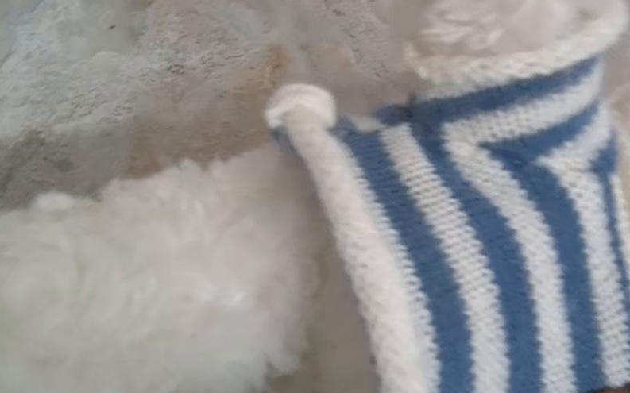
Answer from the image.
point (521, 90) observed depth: 11 centimeters
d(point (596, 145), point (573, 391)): 5 centimeters
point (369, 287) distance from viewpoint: 10 centimeters
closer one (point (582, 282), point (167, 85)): Point (582, 282)
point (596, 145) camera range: 11 centimeters
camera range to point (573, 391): 11 centimeters
